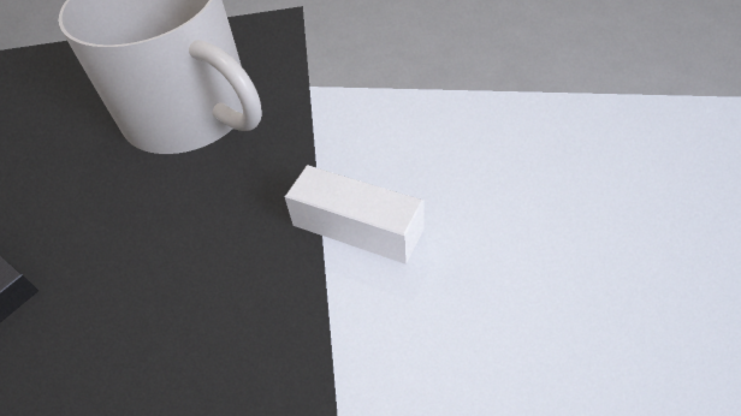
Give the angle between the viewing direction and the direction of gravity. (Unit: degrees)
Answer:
40°
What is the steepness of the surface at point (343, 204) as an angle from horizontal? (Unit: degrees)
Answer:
0°
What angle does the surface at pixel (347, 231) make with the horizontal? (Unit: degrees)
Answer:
90°
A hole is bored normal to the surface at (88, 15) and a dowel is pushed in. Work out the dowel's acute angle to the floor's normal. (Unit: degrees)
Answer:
90°
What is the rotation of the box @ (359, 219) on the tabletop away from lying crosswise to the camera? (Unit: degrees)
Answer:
25°
